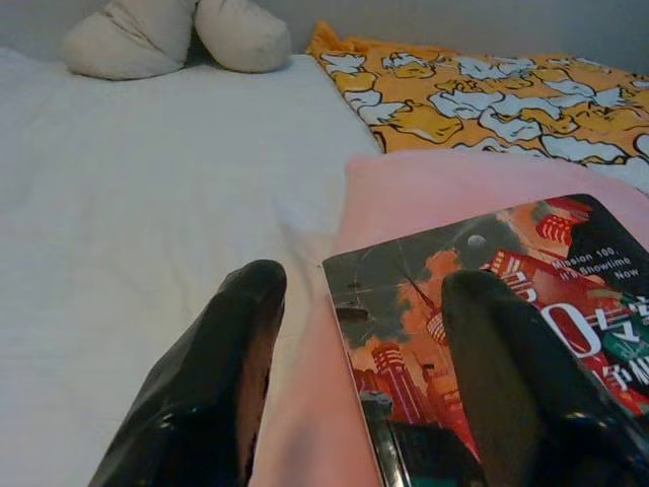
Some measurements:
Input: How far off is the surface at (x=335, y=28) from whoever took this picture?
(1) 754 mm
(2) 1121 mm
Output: (2) 1121 mm
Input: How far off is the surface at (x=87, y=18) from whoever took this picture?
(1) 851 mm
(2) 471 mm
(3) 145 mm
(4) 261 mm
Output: (1) 851 mm
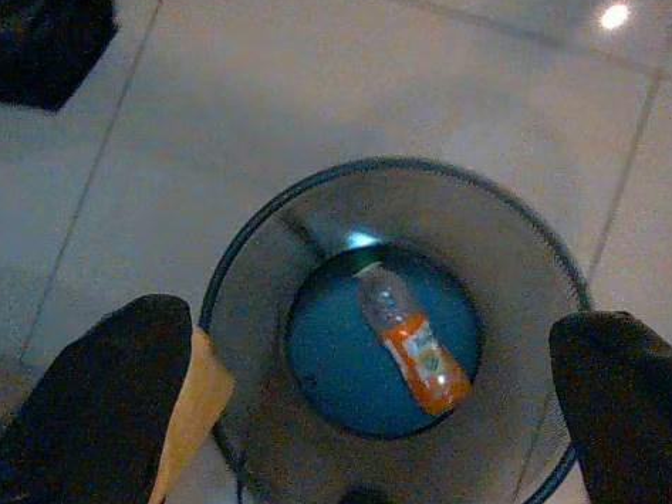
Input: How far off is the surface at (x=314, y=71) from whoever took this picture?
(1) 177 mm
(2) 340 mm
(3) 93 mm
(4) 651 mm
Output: (4) 651 mm
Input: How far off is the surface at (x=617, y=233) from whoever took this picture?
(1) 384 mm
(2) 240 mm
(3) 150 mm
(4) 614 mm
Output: (4) 614 mm
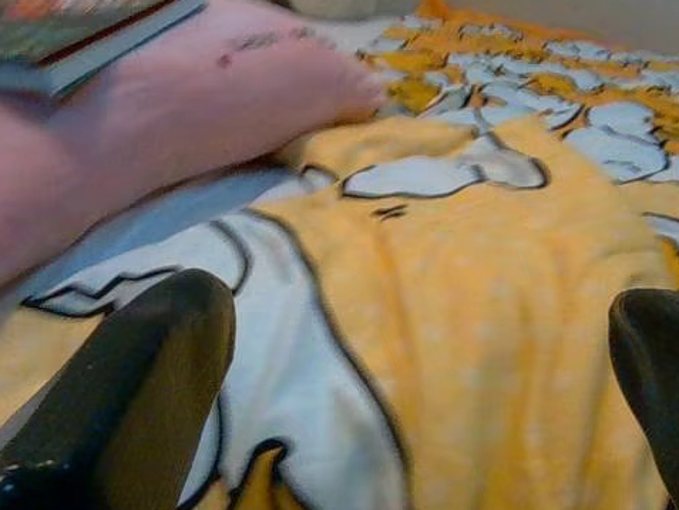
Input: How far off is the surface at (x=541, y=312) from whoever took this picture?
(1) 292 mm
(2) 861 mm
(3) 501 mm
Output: (1) 292 mm
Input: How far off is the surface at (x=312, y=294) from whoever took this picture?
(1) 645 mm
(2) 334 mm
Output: (2) 334 mm
